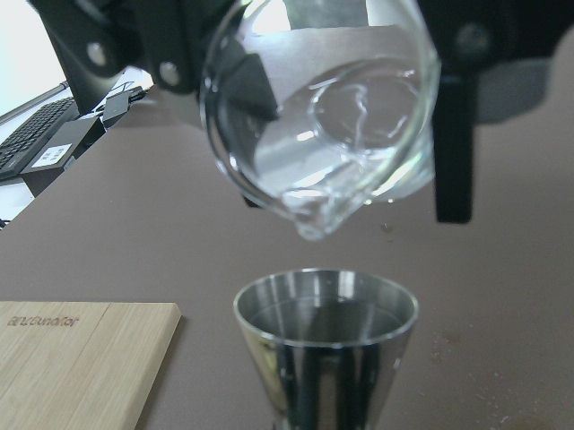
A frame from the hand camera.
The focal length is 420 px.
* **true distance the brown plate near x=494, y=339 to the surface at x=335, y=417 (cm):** not found
* **steel jigger position in the image:** x=327, y=335
